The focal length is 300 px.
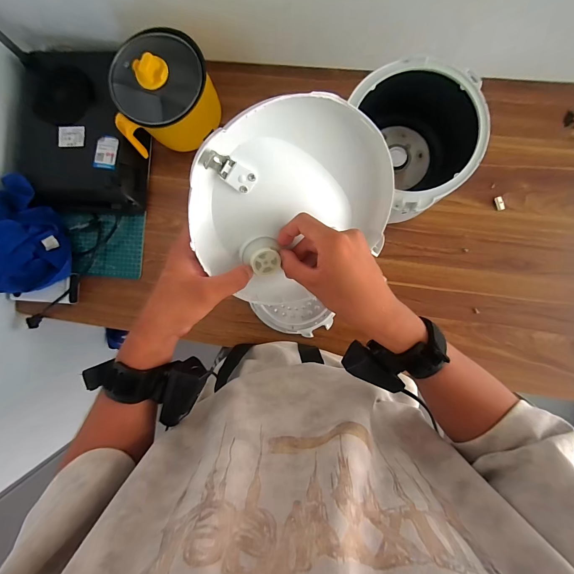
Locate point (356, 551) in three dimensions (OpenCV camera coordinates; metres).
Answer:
(0.043, 0.163, 0.187)

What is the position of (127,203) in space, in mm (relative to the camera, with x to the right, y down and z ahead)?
(-331, -174, 621)

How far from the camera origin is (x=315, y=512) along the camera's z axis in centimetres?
21.0

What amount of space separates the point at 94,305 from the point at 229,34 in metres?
0.67

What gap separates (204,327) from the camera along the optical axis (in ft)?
2.13

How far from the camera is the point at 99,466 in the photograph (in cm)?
27.4

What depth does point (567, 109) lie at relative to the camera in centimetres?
60.4

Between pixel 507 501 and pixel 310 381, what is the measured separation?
0.661 ft

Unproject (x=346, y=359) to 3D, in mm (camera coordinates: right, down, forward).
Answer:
(63, 77, 322)

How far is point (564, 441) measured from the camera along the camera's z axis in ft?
0.87

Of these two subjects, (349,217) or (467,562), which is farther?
(349,217)

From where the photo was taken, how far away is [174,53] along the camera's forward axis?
0.56 meters

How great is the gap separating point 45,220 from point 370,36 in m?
0.80

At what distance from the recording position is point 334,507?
205 mm

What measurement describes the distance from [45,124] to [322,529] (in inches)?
33.02

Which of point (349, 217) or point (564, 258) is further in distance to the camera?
point (564, 258)

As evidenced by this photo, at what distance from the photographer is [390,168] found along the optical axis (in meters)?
0.30

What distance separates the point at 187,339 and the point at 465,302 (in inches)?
22.60

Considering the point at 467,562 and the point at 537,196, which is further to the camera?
the point at 537,196

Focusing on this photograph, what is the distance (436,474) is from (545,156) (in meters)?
0.64

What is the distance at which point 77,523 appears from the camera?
240 mm

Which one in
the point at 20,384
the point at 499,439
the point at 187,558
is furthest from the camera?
the point at 20,384

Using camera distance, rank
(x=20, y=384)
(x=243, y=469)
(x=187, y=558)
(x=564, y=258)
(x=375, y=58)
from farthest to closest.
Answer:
1. (x=20, y=384)
2. (x=375, y=58)
3. (x=564, y=258)
4. (x=243, y=469)
5. (x=187, y=558)
